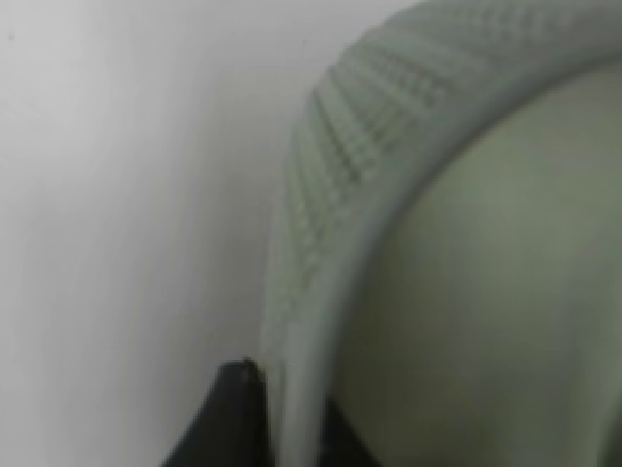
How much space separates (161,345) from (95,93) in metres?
0.085

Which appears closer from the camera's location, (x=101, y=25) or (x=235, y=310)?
(x=101, y=25)

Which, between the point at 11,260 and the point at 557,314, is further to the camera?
the point at 11,260

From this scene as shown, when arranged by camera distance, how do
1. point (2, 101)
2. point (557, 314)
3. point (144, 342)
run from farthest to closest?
1. point (144, 342)
2. point (2, 101)
3. point (557, 314)

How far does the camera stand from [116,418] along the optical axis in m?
0.252

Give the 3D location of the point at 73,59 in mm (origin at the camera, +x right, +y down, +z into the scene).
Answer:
(-71, -52, 224)

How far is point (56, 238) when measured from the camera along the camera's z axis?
0.234 m

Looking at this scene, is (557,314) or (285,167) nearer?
(557,314)

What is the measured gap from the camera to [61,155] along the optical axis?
0.229 metres

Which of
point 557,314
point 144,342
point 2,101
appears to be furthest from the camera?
point 144,342

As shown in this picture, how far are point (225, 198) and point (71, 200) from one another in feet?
0.158

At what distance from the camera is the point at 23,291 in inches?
9.28

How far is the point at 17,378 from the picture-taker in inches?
9.52

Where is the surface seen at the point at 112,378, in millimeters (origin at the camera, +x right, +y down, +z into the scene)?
(-66, 48, 249)

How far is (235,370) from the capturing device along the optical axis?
0.374 ft

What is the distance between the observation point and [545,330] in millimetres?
198

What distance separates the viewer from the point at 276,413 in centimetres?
10.3

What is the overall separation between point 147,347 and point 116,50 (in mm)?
96

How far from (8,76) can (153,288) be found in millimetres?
79

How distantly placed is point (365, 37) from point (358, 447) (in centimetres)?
16.7

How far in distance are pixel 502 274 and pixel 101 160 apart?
12.3cm

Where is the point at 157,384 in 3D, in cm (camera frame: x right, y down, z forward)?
(-5.1, 5.0, 25.2)

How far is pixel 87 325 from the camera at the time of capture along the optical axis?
0.797 ft
